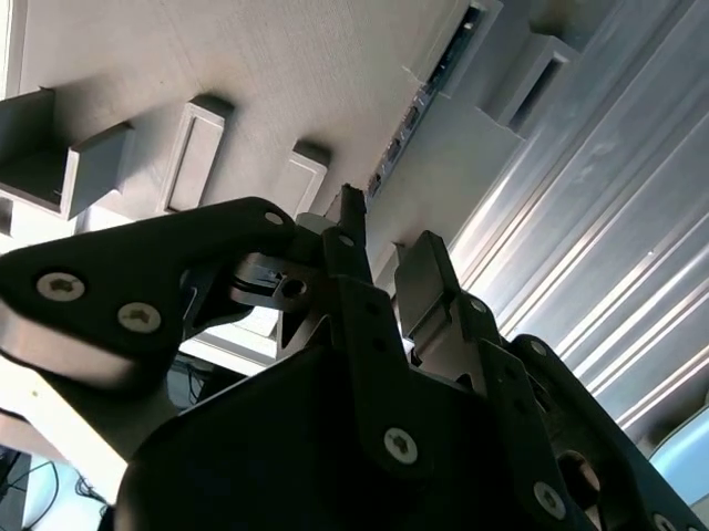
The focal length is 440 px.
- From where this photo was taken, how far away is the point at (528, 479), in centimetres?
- Approximately 7.1 centimetres
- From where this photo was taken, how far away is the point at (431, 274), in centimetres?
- Approximately 14.1 centimetres
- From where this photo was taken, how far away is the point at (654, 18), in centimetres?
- Approximately 17.5 centimetres
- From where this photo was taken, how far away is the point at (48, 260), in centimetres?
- Approximately 7.2 centimetres
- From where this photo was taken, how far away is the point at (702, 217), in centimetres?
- Approximately 21.9 centimetres
